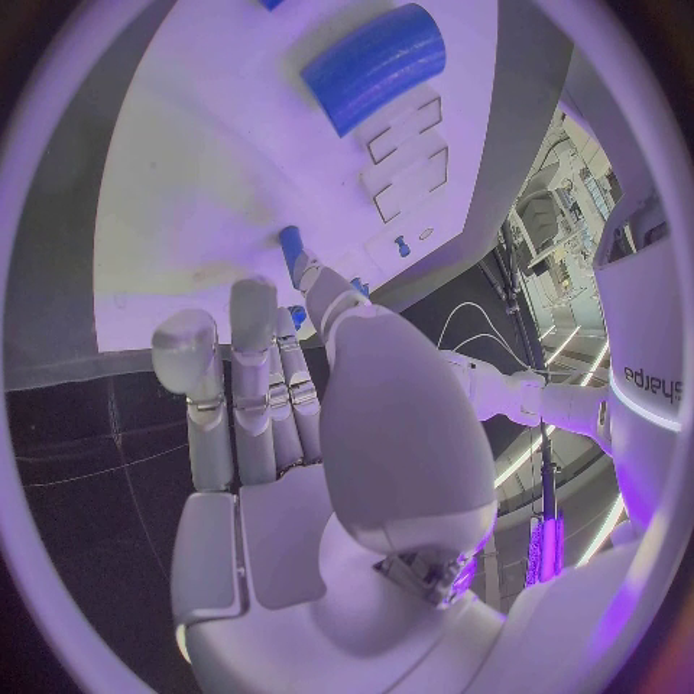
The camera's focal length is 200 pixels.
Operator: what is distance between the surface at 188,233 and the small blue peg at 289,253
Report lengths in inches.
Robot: Roughly 2.9 inches in a straight line.
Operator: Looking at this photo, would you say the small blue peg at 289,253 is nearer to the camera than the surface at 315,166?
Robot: no
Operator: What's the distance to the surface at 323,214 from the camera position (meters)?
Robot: I'd estimate 0.151 meters.
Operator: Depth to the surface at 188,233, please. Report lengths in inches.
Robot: 3.9 inches from the camera.
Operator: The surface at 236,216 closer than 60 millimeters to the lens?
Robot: no
